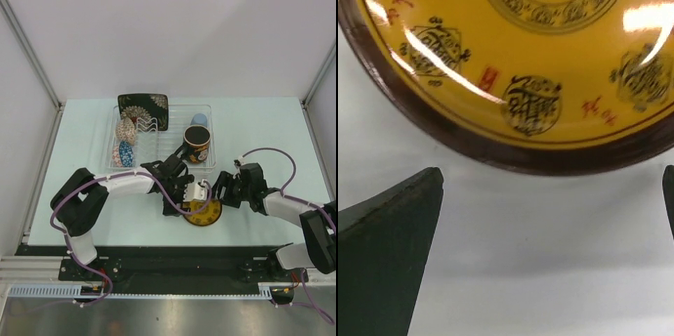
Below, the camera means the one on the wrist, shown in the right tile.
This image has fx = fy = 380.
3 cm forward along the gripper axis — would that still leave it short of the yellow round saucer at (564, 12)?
yes
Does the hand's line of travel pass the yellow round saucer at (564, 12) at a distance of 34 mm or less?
no
